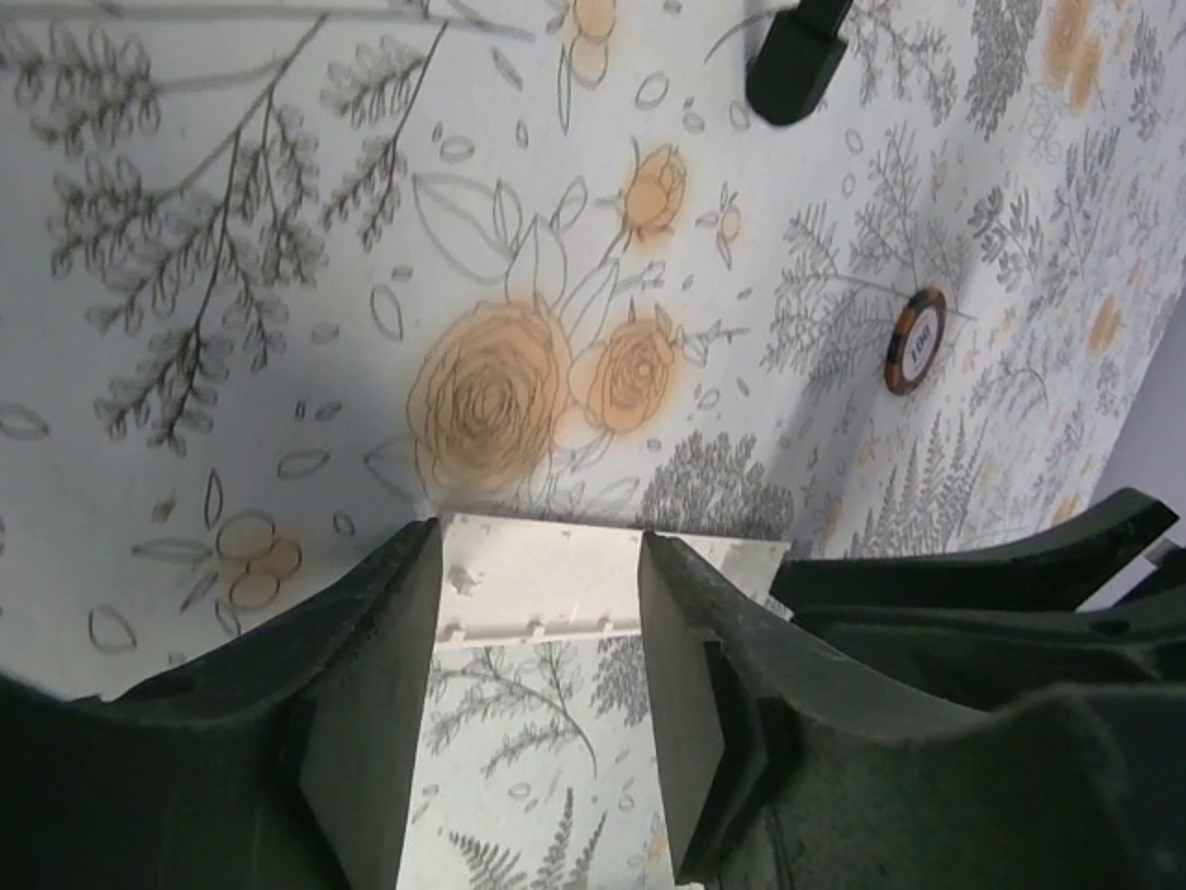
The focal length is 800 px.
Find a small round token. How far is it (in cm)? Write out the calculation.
Position in the image: (921, 323)
Edges: (893, 392), (937, 290)
Size in the image = √((937 − 893)² + (392 − 290)²) = 111 px
Real size ≈ 3.9 cm
Distance from the camera = focal length × real size ÷ size in the image = 800 × 3.9 ÷ 111 = 28.1 cm
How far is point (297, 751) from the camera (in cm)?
6.6
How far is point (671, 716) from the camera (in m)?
0.122
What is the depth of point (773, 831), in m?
0.070
